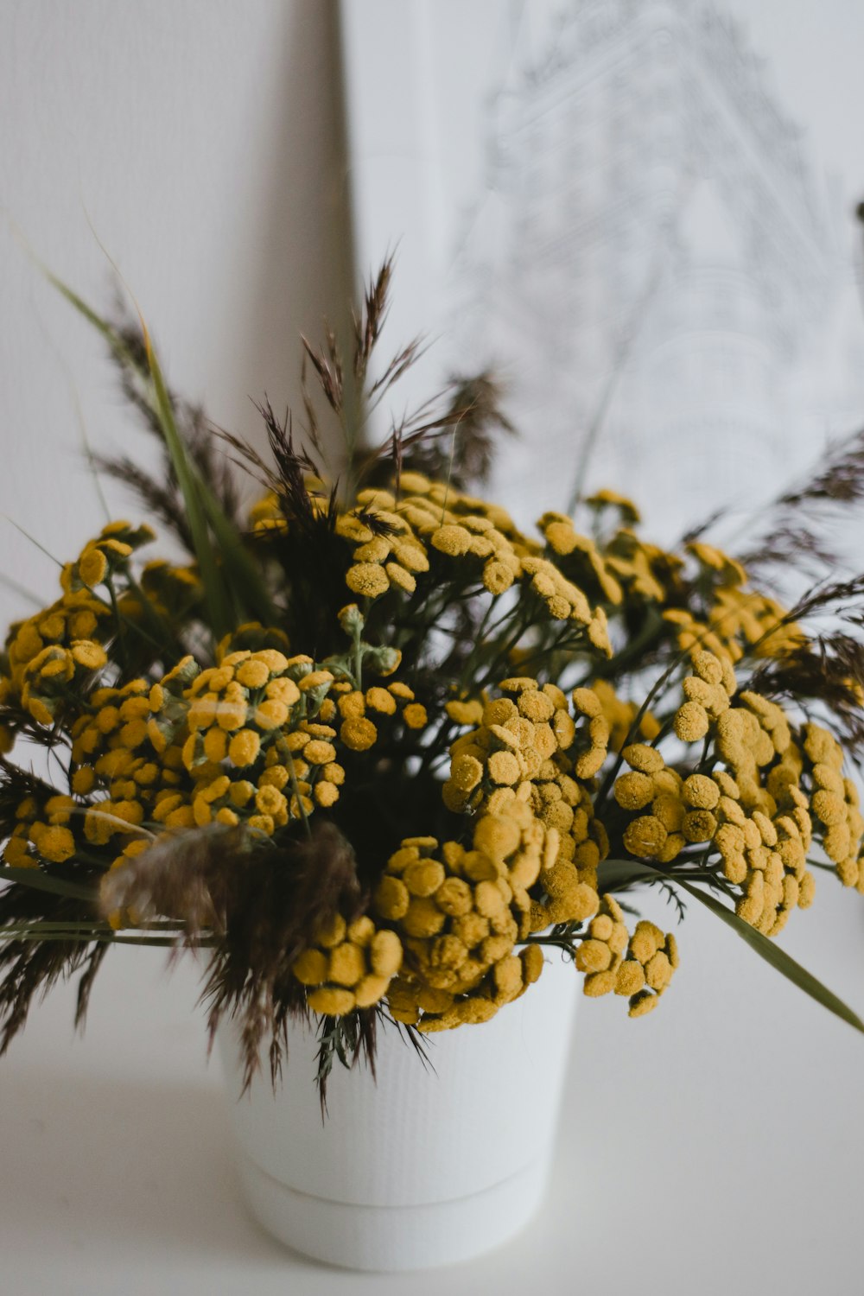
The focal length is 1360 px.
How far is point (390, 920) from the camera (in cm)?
39.8
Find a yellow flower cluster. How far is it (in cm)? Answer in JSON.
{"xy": [542, 783], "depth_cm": 43.1}
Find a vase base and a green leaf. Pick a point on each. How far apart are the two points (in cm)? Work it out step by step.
Vase base: pixel (397, 1221), depth ≈ 50.2 cm
Green leaf: pixel (196, 498), depth ≈ 49.9 cm
Gap across the image ≈ 27.7 cm
Depth gap = 50.2 - 49.9 = 0.3 cm
Straight-line distance = sqrt(gap across the image^2 + depth gap^2) = sqrt(27.7^2 + 0.3^2) = 27.7 cm
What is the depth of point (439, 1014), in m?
0.41
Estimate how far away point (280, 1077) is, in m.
0.48
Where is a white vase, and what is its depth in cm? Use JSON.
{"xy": [409, 1138], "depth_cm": 48.1}
